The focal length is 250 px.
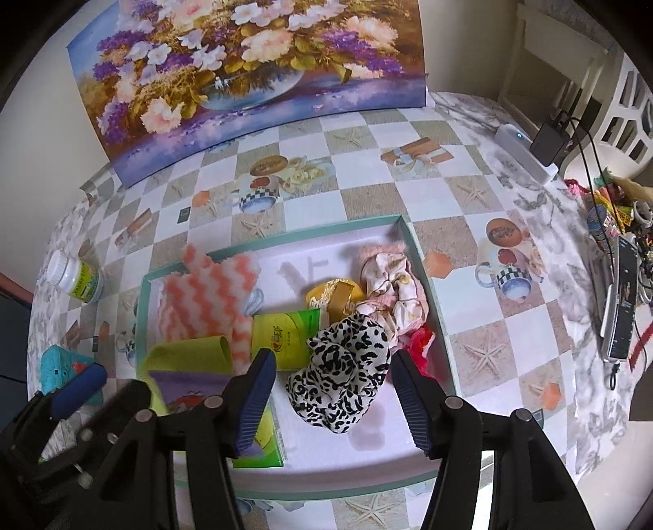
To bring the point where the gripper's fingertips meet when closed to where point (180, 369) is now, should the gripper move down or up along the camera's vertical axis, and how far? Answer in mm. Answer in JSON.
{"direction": "down", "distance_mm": 24}

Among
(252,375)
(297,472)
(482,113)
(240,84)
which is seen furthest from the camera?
(482,113)

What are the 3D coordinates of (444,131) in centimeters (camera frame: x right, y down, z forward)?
(17.1, -23.6, 29.6)

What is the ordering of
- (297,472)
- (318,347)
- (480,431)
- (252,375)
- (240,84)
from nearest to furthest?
(480,431) → (252,375) → (318,347) → (297,472) → (240,84)

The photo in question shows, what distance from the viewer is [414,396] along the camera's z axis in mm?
85

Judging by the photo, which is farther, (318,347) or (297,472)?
(297,472)

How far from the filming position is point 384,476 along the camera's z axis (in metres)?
0.17

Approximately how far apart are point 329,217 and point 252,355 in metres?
0.16

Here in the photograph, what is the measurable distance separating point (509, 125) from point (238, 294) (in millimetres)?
457

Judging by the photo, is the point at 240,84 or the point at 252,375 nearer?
the point at 252,375

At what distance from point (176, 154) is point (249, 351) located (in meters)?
0.38

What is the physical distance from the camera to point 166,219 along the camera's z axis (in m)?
0.29

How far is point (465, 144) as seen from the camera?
0.934ft

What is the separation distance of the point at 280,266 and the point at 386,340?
0.450 feet

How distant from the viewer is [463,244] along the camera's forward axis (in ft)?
0.77

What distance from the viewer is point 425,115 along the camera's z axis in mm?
312

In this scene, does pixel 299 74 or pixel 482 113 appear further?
pixel 482 113

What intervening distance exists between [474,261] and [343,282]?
0.14 meters

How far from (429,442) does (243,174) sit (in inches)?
13.60

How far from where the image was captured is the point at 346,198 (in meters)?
0.27

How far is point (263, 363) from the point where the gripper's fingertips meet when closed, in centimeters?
4.0

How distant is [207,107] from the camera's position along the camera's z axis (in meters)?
0.28

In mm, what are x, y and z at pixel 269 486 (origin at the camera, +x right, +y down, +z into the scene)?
(-55, 180, 168)

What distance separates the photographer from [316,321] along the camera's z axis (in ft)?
0.59

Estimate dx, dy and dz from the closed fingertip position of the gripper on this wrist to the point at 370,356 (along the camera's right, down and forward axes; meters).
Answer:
(0.024, 0.007, 0.022)

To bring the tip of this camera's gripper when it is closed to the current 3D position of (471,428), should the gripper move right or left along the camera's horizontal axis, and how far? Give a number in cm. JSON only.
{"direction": "right", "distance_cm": 4.2}

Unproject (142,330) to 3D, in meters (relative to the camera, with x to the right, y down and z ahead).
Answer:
(-0.206, 0.047, 0.214)
